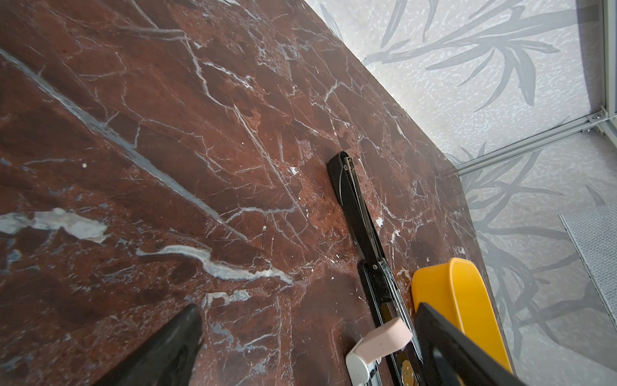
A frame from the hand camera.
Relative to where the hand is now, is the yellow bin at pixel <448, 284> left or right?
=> right
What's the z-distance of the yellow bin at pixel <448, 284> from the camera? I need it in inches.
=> 11.5
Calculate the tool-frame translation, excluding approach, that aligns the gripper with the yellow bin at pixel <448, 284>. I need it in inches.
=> 7.6 right / 5.9 down
